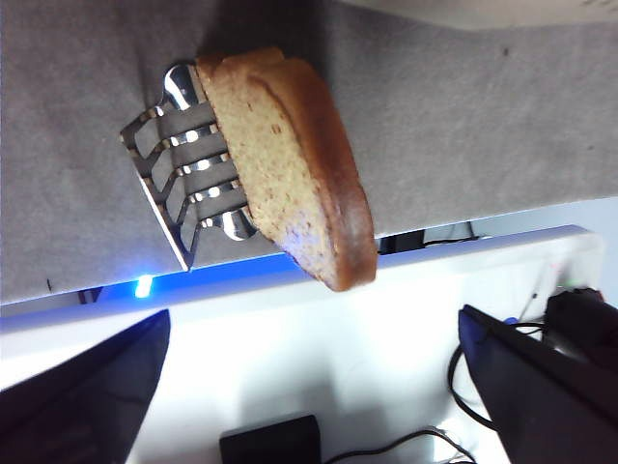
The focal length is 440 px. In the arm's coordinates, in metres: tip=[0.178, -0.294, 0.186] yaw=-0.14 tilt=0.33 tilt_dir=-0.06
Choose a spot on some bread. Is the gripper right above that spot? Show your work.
Bread: at (277, 116)
Where the gripper would land: (231, 192)
Gap right in the picture ≈ 0.003 m
Gap up in the picture ≈ 0.057 m
Picture right, in the arm's axes = (cos(yaw), sin(yaw)) = (cos(-0.14), sin(-0.14)) = (0.990, -0.140)
Picture up, in the arm's axes = (-sin(yaw), cos(yaw)) = (0.140, 0.990)
Move = gap right × picture right + gap up × picture up = 0.003 × (0.990, -0.140) + 0.057 × (0.140, 0.990) = (0.011, 0.056) m
New position = tip + move = (0.178, -0.294) + (0.011, 0.056) = (0.189, -0.238) m
Length of the move = √(0.011² + 0.056²) = 0.057 m
Lined up (within 0.02 m)? 0.057 ≥ 0.02, so no
